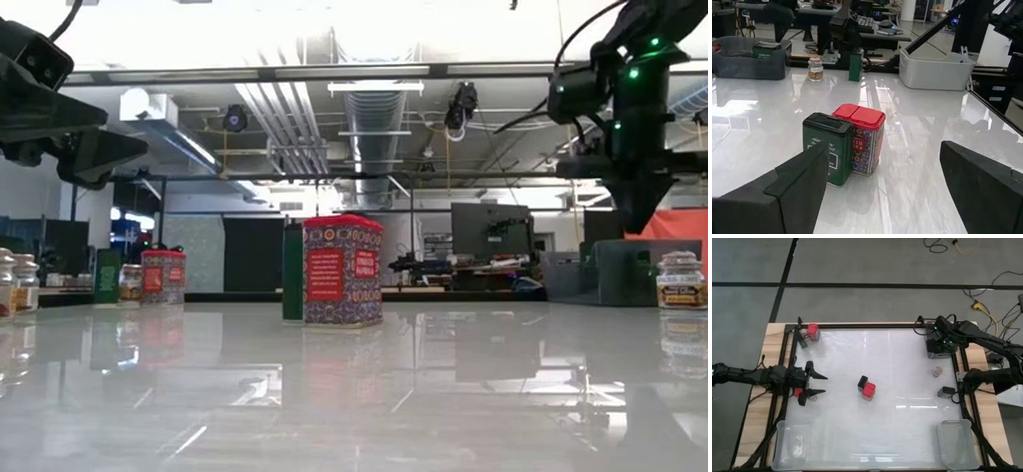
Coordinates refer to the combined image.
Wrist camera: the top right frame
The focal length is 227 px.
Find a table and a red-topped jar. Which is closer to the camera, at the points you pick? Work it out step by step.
Table: pixel (723, 143), depth ≈ 35.4 cm
Red-topped jar: pixel (865, 139), depth ≈ 28.6 cm
Depths: 28.6 < 35.4
Closer: red-topped jar
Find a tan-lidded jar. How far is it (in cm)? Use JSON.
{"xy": [815, 68], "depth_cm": 61.2}
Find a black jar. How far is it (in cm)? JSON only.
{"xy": [838, 144], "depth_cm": 26.2}
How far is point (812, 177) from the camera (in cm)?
8.2
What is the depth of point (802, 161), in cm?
8.2
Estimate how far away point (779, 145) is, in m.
0.36
